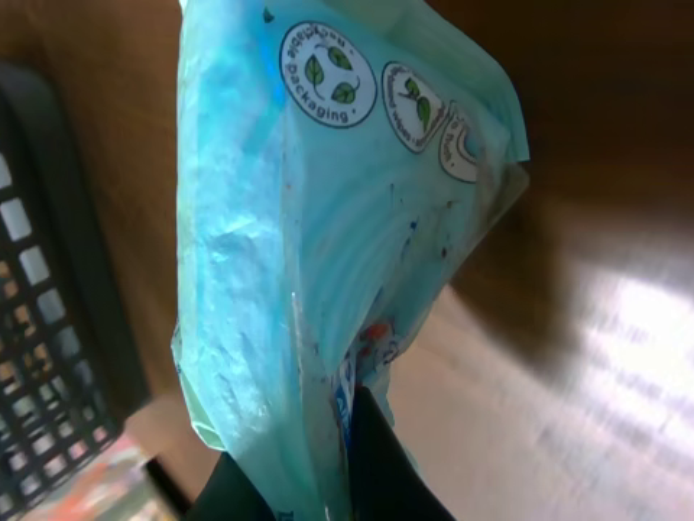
What depth does the camera see the surface at [273, 113] at? Give it in cm. Roughly is fine. Leave out the unit.
Answer: 6
is the surface at [606, 468] further away than 20 cm from cam
Yes or no?
Answer: No
Can you estimate how far the surface at [273, 113] is from the surface at [230, 371]? Give it in cm. Roughly is fine. Leave out the unit.
Answer: 4
Any idea how far the surface at [688, 408] is from the surface at [660, 93]? Give it in cm. Roughly is fine. Leave out the unit.
Answer: 6
